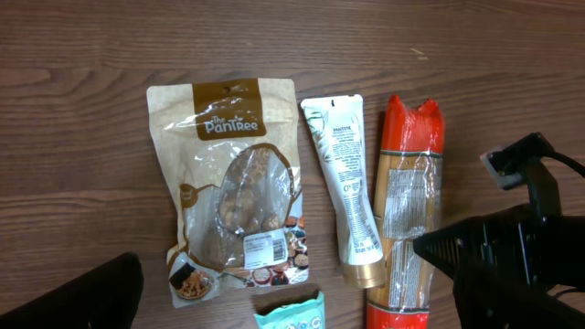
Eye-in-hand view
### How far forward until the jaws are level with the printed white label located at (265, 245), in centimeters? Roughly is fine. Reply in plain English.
About 18 cm, forward only.

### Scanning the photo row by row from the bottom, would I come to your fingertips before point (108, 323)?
No.

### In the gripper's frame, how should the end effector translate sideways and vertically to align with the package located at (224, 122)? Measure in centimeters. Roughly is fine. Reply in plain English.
The alignment correction needed for the package located at (224, 122) in the tool frame is 7 cm to the left and 2 cm down.

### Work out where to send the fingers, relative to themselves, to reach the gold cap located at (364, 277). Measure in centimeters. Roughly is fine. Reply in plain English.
Approximately 7 cm to the right, 17 cm down and 16 cm forward.

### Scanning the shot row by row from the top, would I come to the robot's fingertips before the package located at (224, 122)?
No.

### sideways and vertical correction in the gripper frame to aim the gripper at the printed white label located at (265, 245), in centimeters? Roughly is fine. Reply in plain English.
The in-plane displacement from the gripper axis to the printed white label located at (265, 245) amounts to 3 cm to the left and 14 cm down.

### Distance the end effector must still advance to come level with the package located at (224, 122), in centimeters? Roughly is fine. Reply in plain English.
22 cm.

